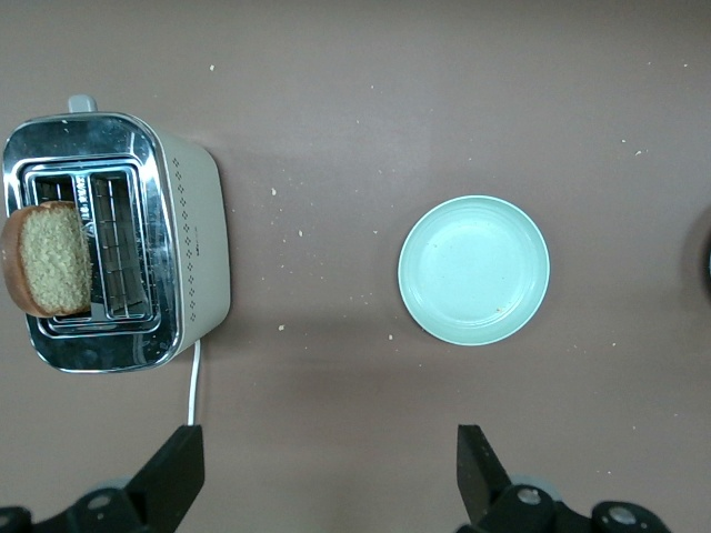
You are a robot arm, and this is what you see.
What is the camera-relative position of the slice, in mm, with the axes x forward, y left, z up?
379, 278, 20
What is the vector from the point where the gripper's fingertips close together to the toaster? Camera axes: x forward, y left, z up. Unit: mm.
229, 189, 141
